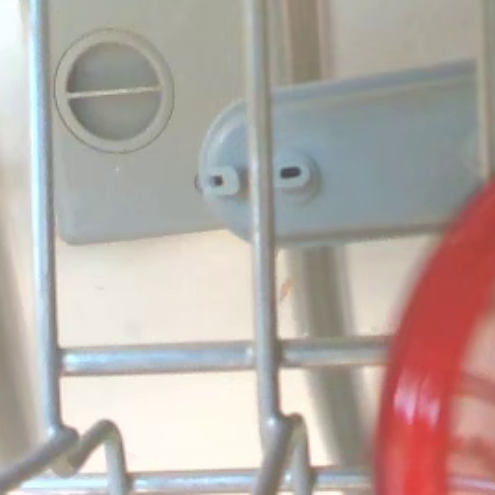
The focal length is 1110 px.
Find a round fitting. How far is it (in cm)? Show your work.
Location: (112, 91)
Opposite edges: (114, 30), (114, 152)
Size in the image = 152 - 30 = 122 px
True size ~ 3.8 cm
Depth = focal length * true size / size in the image = 1110 * 3.8 / 122 = 34.6 cm
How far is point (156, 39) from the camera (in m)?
0.358
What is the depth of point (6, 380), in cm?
38.6
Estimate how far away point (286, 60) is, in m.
0.399
